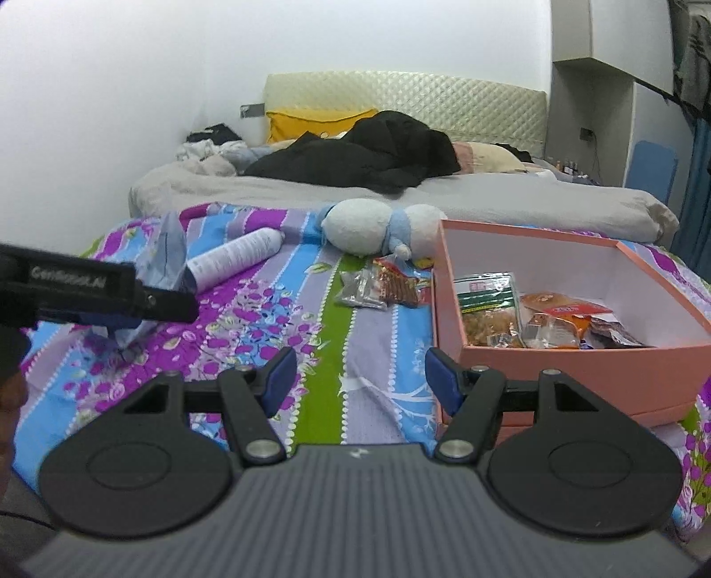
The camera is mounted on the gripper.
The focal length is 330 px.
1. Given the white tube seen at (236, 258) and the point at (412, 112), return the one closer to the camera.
white tube seen at (236, 258)
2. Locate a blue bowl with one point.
No blue bowl visible
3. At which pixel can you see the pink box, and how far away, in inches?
(578, 369), 8.3 inches
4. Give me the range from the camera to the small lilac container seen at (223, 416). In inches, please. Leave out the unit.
Not visible
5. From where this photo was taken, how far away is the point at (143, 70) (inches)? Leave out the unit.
45.5
